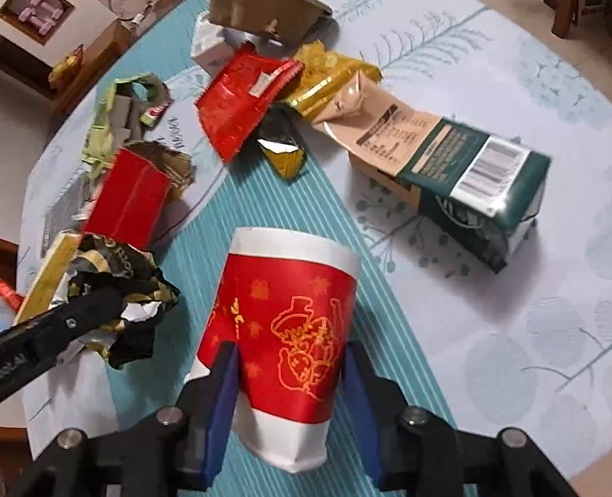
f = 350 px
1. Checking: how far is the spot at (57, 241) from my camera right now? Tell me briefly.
Maybe 23.9 centimetres.
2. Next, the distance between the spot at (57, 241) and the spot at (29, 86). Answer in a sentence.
They're about 354.7 centimetres apart.
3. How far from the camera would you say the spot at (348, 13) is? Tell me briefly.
About 23.7 centimetres from the camera.
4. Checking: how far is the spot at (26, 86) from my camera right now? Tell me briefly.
Close to 222.1 centimetres.
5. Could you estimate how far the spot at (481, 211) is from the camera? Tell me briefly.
Maybe 10.7 centimetres.
